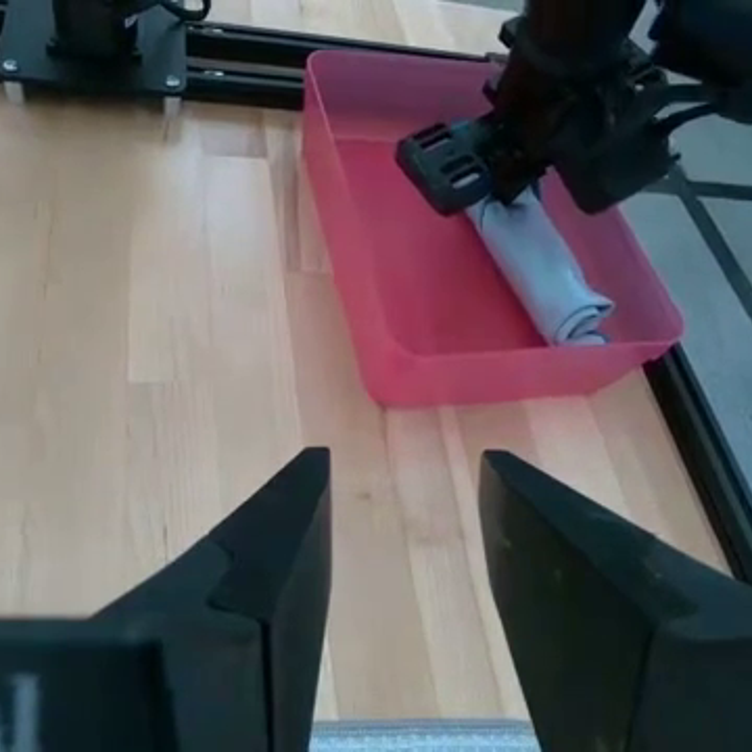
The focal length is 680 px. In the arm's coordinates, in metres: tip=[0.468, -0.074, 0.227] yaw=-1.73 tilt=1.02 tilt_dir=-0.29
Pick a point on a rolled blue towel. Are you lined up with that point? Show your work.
Rolled blue towel: pixel (548, 274)
Going straight down, the gripper lands at: (242, 734)
Gap right in the picture ≈ 0.168 m
Gap up in the picture ≈ 0.260 m
Picture right, in the arm's axes = (cos(yaw), sin(yaw)) = (cos(-1.73), sin(-1.73)) = (-0.159, -0.987)
Picture up, in the arm's axes = (-sin(yaw), cos(yaw)) = (0.987, -0.159)
Move = gap right × picture right + gap up × picture up = 0.168 × (-0.159, -0.987) + 0.260 × (0.987, -0.159) = (0.230, -0.207) m
New position = tip + move = (0.468, -0.074) + (0.230, -0.207) = (0.698, -0.281) m
Distance to move = √(0.230² + (-0.207)²) = 0.309 m
Lined up (within 0.02 m)? 0.309 ≥ 0.02, so no
